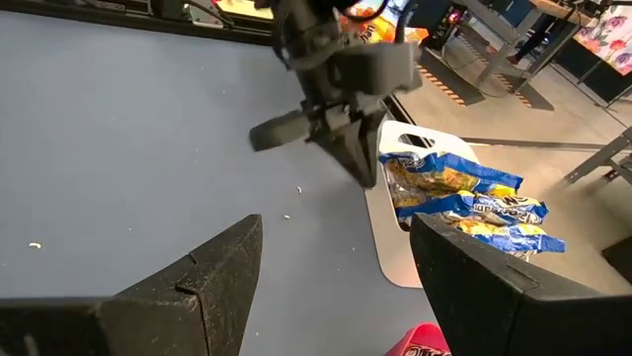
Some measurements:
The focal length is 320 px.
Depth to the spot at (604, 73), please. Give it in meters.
Along the camera's viewing axis, the spot at (604, 73) is 4.027 m out.
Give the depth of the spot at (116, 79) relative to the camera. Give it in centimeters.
The spot at (116, 79) is at a depth of 41.5 cm.
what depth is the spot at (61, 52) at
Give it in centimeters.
The spot at (61, 52) lies at roughly 41.5 cm from the camera.
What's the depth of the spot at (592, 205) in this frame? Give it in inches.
The spot at (592, 205) lies at roughly 93.5 in from the camera.
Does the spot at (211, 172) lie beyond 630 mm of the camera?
No
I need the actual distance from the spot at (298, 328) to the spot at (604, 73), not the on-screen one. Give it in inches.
The estimated distance from the spot at (604, 73) to the spot at (298, 328) is 214.2 in.
